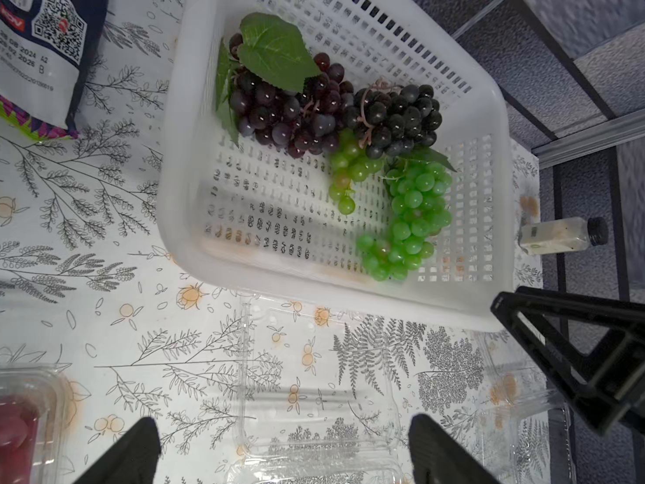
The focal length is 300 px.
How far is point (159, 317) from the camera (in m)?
0.238
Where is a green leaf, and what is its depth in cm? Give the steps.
Pixel: (274, 55)
Endpoints: (241, 33), (318, 73)
Size in pixels = √((318 − 241)² + (73 − 33)²) = 87 px
Actual size ≈ 7.2 cm
Depth = focal length × actual size ÷ size in pixels = 300 × 7.2 ÷ 87 = 24.8 cm
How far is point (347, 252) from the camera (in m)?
0.337
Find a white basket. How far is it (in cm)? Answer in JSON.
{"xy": [254, 228], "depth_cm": 28.1}
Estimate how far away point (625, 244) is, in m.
0.540
